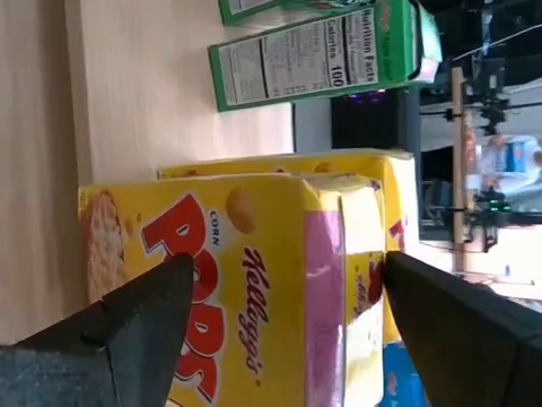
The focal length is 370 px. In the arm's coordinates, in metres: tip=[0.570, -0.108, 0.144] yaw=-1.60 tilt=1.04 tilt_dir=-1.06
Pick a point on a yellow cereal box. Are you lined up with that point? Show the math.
Yellow cereal box: pixel (242, 282)
Going straight down, the gripper lands at: (295, 264)
Error right in the picture: about -0.017 m
Error up in the picture: about -0.003 m
Picture right, in the arm's axes = (cos(yaw), sin(yaw)) = (cos(-1.60), sin(-1.60)) = (-0.029, -1.000)
Picture up, in the arm's axes = (-sin(yaw), cos(yaw)) = (1.000, -0.029)
Move = error right * picture right + error up * picture up = -0.017 * (-0.029, -1.000) + (-0.003) * (1.000, -0.029) = (-0.003, 0.017) m
Target = tip + move = (0.570, -0.108) + (-0.003, 0.017) = (0.567, -0.091) m
Distance to move = sqrt((-0.003)^2 + 0.017^2) = 0.017 m
Lined up (within 0.02 m)? 0.017 < 0.02, so yes
